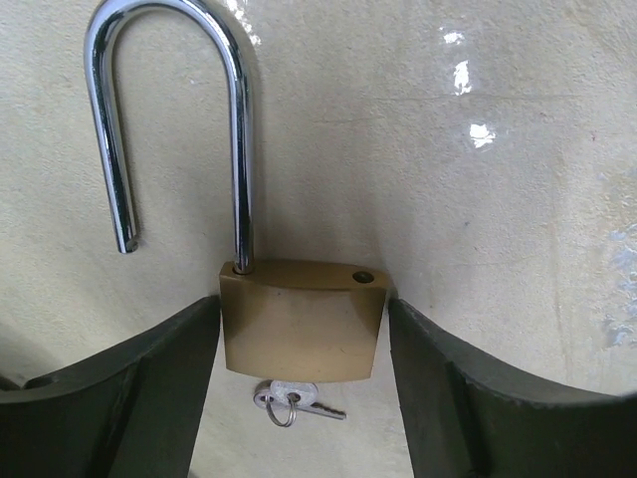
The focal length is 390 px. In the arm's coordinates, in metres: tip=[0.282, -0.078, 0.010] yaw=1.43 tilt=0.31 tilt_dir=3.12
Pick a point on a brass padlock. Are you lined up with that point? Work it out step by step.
Brass padlock: at (300, 324)
Going straight down, the gripper lands at: (303, 306)
Offset right in the picture: about 0.000 m
Offset up in the picture: about 0.006 m, ignoring height (the point only appears below the landing spot because of the viewpoint)
Picture right, in the arm's axes = (cos(yaw), sin(yaw)) = (cos(1.43), sin(1.43)) = (0.140, 0.990)
Picture up, in the arm's axes = (-sin(yaw), cos(yaw)) = (-0.990, 0.140)
Move = offset right * picture right + offset up * picture up = 0.000 * (0.140, 0.990) + 0.006 * (-0.990, 0.140) = (-0.006, 0.001) m
Goal = tip + move = (0.282, -0.078) + (-0.006, 0.001) = (0.276, -0.077) m
Distance to move = sqrt((-0.006)^2 + 0.001^2) = 0.006 m
Lined up (within 0.02 m)? 0.006 < 0.02, so yes
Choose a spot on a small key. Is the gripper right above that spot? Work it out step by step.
Small key: at (284, 396)
Going straight down, the gripper lands at: (303, 306)
Offset right in the picture: about -0.010 m
Offset up in the picture: about -0.052 m
Picture right, in the arm's axes = (cos(yaw), sin(yaw)) = (cos(1.43), sin(1.43)) = (0.140, 0.990)
Picture up, in the arm's axes = (-sin(yaw), cos(yaw)) = (-0.990, 0.140)
Move = offset right * picture right + offset up * picture up = -0.010 * (0.140, 0.990) + (-0.052) * (-0.990, 0.140) = (0.050, -0.017) m
Goal = tip + move = (0.282, -0.078) + (0.050, -0.017) = (0.332, -0.095) m
Distance to move = sqrt(0.050^2 + (-0.017)^2) = 0.053 m
Lined up (within 0.02 m)? 0.053 >= 0.02, so no
